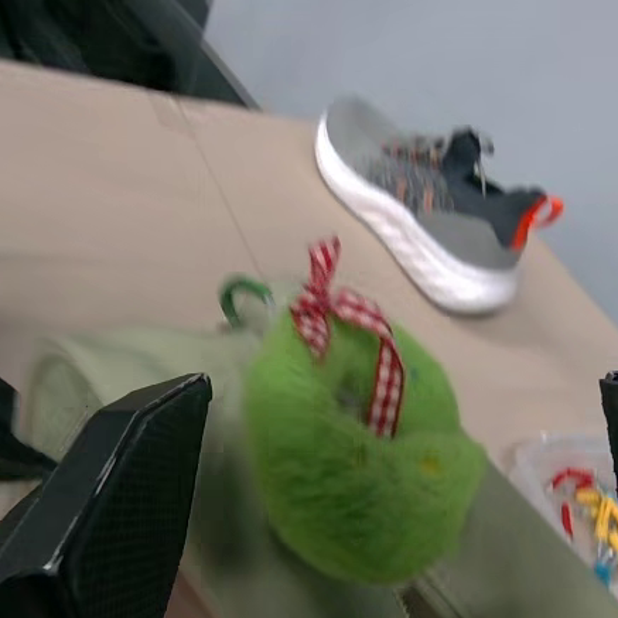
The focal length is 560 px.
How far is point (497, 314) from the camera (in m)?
0.501
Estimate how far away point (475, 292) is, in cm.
45.1
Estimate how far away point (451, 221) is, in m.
0.454
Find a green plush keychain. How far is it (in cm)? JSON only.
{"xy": [369, 467], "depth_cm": 11.3}
